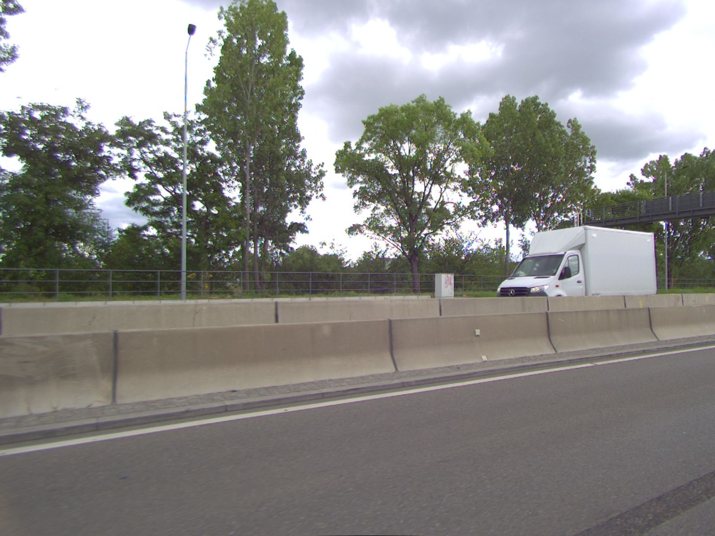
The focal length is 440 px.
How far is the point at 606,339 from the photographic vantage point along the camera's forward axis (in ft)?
28.9

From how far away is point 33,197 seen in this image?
2055 cm

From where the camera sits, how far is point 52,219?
73.2ft

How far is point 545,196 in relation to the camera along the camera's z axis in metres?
41.7

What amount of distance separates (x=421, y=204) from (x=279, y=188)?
1256 cm

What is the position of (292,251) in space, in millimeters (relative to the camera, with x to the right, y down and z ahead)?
(-4741, -1186, 32302)

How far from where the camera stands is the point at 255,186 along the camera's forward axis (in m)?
28.5

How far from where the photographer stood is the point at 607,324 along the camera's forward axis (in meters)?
9.10

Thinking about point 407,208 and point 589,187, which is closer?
point 407,208

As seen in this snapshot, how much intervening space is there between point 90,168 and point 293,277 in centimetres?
1484

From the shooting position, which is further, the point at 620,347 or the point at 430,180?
the point at 430,180

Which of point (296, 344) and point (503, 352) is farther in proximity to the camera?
point (503, 352)

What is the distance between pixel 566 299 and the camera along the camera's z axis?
11.3 metres

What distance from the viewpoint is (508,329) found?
25.2ft

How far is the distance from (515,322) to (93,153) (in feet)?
73.2

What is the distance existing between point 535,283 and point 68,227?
72.2 ft

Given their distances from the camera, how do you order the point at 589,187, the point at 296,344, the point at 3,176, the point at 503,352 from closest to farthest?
the point at 296,344
the point at 503,352
the point at 3,176
the point at 589,187

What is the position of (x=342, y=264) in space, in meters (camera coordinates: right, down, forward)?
(-1.17, -0.26, 36.29)

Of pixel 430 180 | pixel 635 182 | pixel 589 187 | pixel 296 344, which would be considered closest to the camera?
pixel 296 344

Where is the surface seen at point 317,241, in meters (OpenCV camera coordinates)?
(-2.87, -1.82, 32.27)

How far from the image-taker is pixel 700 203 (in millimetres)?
27272

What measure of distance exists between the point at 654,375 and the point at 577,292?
549 cm

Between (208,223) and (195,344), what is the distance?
1021 inches
